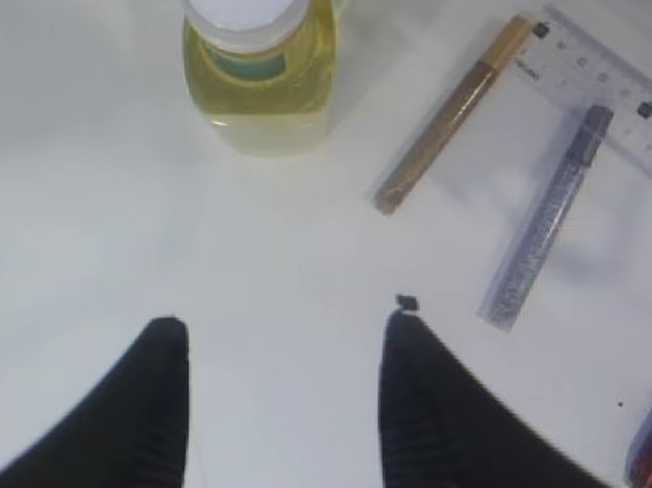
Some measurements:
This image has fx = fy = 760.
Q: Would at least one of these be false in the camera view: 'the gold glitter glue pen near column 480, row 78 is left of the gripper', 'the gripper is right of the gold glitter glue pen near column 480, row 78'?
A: Yes
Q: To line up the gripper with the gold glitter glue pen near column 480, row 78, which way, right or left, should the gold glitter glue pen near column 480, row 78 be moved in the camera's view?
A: Left
